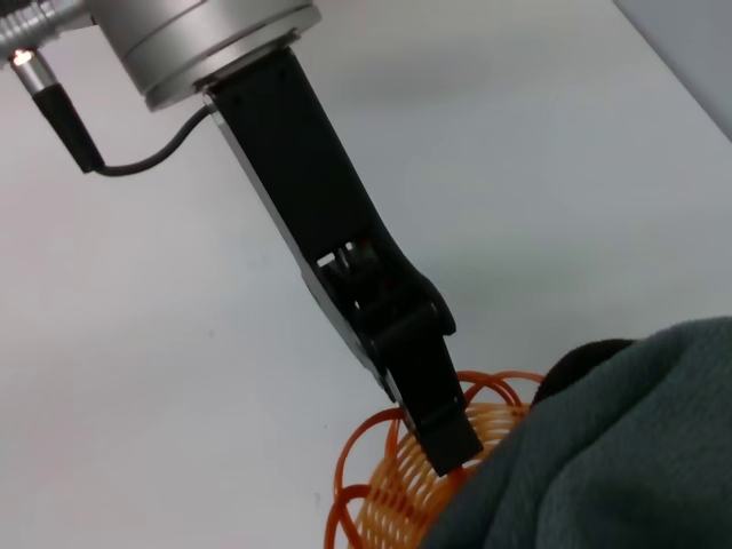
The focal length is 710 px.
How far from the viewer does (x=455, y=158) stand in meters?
0.43

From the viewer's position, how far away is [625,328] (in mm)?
355

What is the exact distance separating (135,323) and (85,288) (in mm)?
36

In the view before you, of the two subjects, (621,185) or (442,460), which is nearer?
(442,460)

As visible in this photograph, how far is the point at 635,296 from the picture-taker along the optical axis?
367 millimetres

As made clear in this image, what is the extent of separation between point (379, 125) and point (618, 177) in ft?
0.48

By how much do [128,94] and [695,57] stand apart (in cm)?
37.9

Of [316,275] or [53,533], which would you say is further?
[53,533]

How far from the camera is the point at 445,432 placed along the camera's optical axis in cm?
19.8

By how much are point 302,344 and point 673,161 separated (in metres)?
0.26

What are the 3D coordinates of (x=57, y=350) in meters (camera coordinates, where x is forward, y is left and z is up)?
(0.354, 0.143, -0.041)

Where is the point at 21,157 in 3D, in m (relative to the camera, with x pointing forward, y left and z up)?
(0.420, 0.191, 0.064)

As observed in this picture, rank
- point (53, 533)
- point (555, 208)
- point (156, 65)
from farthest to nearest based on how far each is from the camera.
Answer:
point (555, 208)
point (53, 533)
point (156, 65)

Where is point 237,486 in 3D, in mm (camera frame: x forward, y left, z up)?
(314, 48, -97)

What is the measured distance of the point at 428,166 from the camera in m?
0.42

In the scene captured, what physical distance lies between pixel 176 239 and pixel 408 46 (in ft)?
0.74

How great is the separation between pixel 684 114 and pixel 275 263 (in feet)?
0.93

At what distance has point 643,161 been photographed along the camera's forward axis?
1.419ft

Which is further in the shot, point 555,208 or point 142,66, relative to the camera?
point 555,208

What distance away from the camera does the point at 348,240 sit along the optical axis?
179 millimetres

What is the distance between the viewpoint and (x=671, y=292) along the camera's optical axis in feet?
1.22

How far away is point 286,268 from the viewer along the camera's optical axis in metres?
0.37

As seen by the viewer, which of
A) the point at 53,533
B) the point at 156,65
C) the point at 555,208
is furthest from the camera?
the point at 555,208
